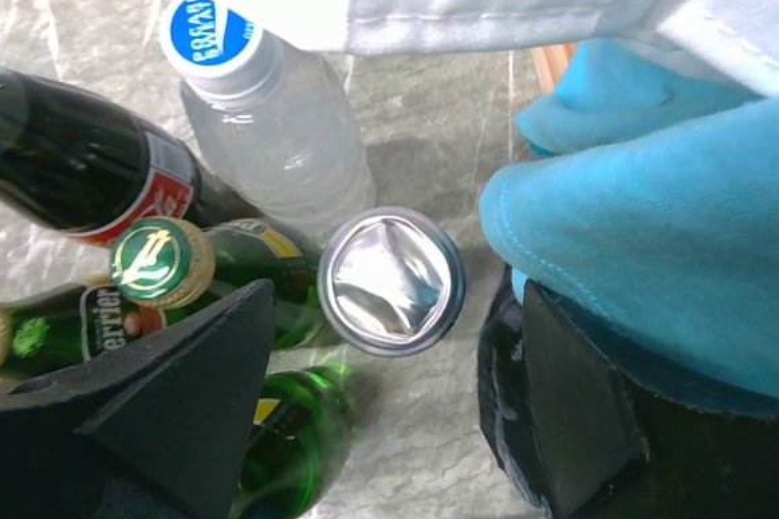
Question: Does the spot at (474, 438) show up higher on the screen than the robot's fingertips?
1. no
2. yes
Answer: 1

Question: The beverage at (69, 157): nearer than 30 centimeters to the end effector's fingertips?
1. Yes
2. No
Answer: 1

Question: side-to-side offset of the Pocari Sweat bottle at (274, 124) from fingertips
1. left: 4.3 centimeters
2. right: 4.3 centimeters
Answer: 1

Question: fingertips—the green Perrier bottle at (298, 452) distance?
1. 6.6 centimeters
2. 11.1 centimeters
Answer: 2

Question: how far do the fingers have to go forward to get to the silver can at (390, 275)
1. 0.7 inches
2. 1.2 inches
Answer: 2

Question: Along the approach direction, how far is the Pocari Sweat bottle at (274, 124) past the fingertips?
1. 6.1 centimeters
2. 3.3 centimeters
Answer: 1

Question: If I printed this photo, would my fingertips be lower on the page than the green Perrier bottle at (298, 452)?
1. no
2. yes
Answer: 1

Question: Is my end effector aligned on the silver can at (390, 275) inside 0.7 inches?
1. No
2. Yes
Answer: 1

